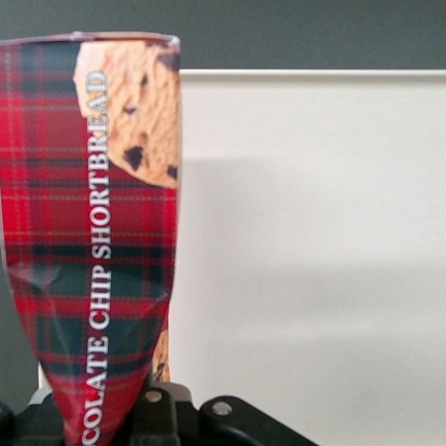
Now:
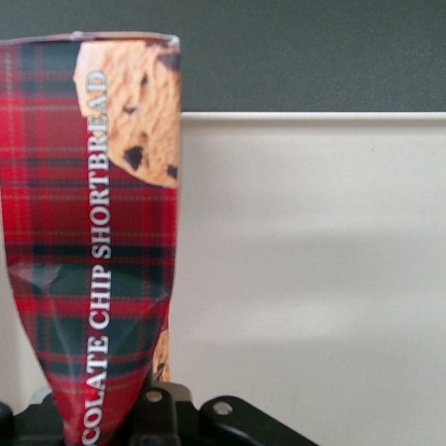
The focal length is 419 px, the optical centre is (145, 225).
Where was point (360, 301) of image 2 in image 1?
[298, 211]
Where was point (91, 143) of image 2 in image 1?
moved
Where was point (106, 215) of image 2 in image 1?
moved
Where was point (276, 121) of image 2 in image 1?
[236, 80]
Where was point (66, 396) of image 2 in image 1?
on the gripper
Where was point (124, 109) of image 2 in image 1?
moved
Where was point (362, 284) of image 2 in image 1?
[300, 199]
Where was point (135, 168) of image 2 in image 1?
moved
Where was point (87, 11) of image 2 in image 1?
[105, 3]
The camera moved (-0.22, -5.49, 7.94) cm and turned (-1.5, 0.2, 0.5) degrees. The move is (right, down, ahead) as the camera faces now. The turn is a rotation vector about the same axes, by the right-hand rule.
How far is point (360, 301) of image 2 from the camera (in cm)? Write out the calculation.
In image 1: (298, 211)
Lens distortion: small
Without the rotation = (298, 211) rotated by (1.5, -0.2, -0.5) degrees = (296, 199)
Disparity in y = 199 - 301 = -102 px
Pixels from centre = 199 - 225 = -26 px
Depth = (focal length * move down - pixels from centre * move ahead) / disparity = (419 * (-5.49) - (-26) * 7.94) / (-102) = (-2300.31 - (-206.44)) / (-102) = -2093.87 / (-102) = 20.5 cm
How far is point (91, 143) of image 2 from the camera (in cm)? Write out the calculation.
In image 1: it moved, so can't triangulate
Depth ~ 8.0 cm
